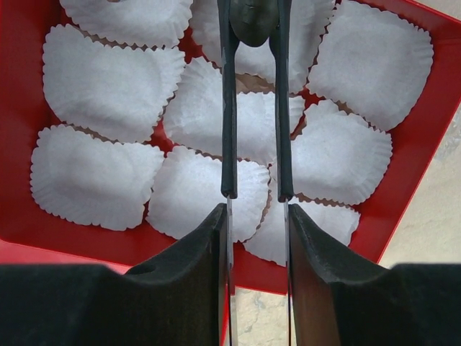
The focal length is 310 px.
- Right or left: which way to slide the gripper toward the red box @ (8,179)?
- Left.
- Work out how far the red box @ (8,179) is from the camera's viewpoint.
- 0.187 meters.
